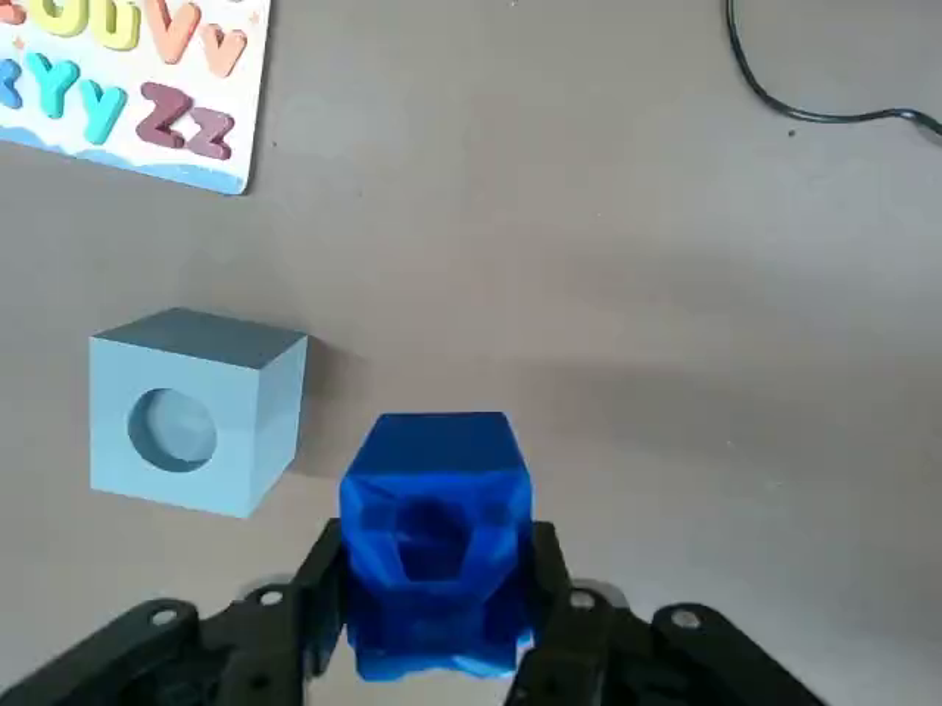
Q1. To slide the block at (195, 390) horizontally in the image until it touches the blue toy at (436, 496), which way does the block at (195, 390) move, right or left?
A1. Right.

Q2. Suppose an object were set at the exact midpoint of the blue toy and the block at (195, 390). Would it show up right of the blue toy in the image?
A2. No.

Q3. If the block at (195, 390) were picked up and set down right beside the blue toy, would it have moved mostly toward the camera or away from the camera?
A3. Toward the camera.

